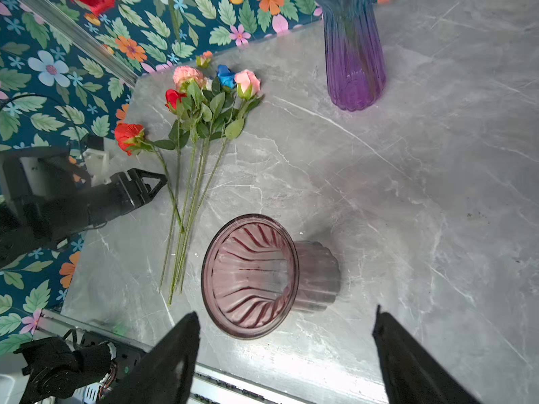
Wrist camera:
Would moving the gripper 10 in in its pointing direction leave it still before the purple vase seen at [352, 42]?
Yes
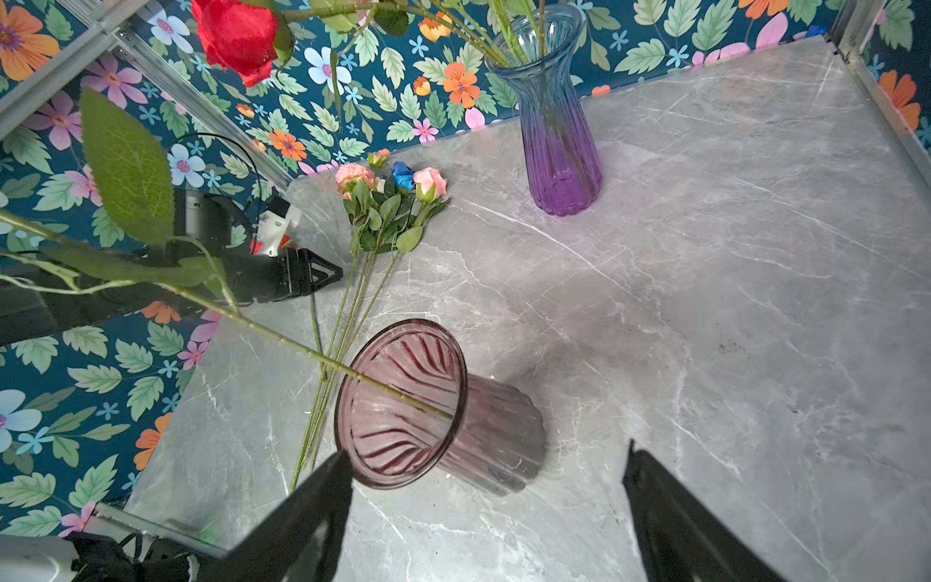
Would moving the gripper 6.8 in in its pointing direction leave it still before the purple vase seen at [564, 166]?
Yes
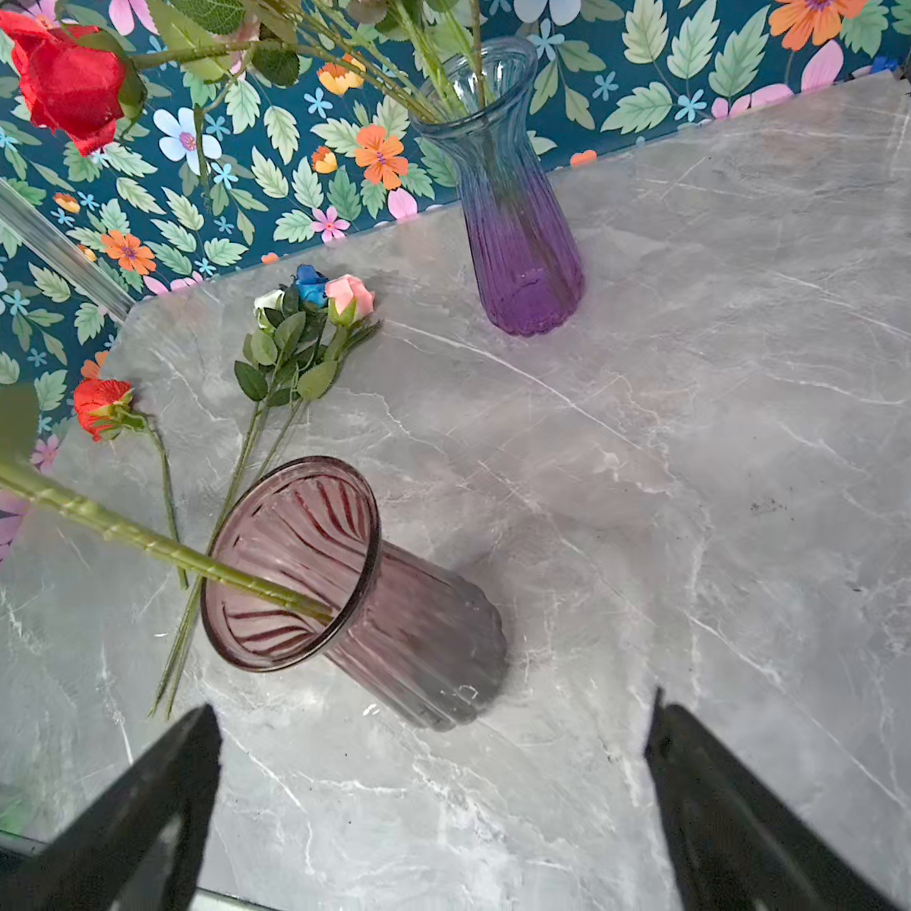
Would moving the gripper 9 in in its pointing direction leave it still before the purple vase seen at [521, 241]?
Yes
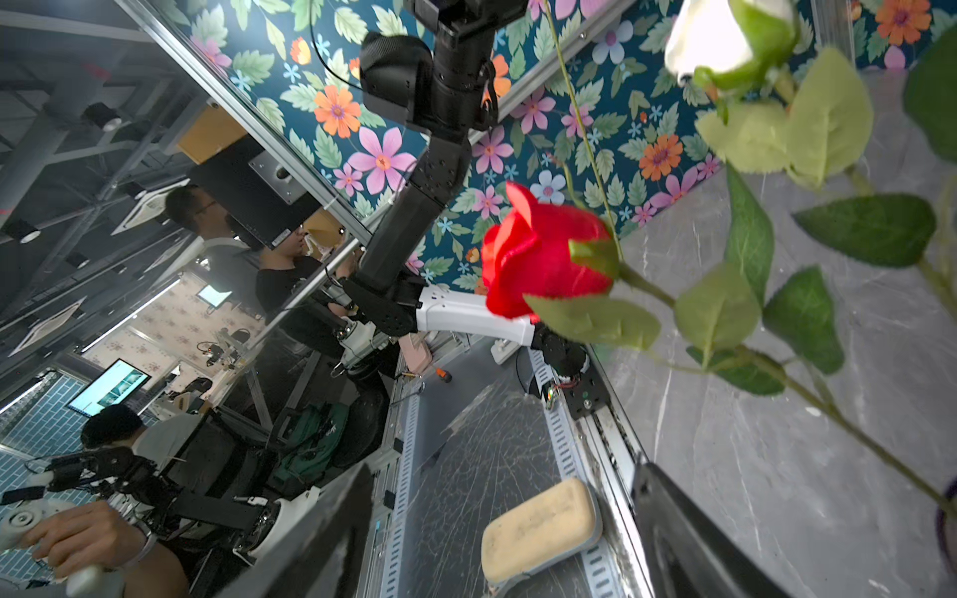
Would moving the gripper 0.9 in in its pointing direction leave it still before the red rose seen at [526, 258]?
Yes
